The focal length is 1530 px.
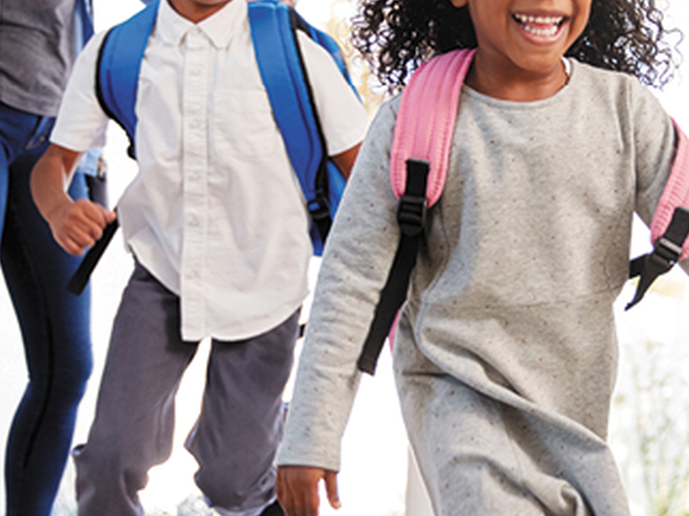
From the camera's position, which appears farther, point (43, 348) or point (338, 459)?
point (43, 348)

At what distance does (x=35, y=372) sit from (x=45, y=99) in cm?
49

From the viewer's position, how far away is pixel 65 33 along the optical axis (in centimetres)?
286

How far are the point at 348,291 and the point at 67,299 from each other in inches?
49.6

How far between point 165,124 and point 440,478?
1.10m

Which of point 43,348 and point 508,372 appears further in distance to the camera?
point 43,348

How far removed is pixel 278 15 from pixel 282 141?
21 centimetres

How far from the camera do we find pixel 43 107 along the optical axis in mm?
2797

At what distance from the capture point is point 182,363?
2.46 metres

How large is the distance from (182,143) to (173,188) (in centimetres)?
7

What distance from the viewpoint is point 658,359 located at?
275 cm

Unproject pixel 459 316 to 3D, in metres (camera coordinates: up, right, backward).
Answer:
(-0.06, 0.12, -1.58)

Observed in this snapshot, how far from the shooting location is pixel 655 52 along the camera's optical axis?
1905 mm

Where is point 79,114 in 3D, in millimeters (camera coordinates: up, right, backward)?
(234, -426, -2534)

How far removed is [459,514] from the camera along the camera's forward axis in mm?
1492

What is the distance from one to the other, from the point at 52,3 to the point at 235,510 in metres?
1.01

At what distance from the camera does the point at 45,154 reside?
102 inches

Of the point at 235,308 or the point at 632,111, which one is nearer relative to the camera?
the point at 632,111

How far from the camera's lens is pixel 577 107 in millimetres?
1644

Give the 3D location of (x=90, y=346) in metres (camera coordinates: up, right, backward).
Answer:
(-0.16, -0.45, -2.77)

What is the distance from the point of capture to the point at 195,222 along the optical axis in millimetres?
2422
